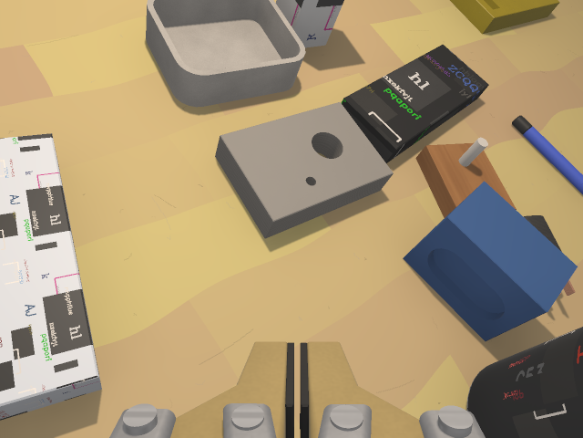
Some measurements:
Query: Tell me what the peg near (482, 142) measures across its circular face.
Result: roughly 0.8 cm
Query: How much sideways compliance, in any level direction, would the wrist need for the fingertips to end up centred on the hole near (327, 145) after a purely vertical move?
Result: roughly 19.9 cm
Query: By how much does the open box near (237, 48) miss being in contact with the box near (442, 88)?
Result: roughly 4.0 cm
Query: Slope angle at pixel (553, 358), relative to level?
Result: roughly 90°
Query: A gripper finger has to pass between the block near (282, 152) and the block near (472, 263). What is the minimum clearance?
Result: roughly 4.5 cm
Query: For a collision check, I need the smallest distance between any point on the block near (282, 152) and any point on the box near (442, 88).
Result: roughly 0.9 cm
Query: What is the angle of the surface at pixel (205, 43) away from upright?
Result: roughly 90°
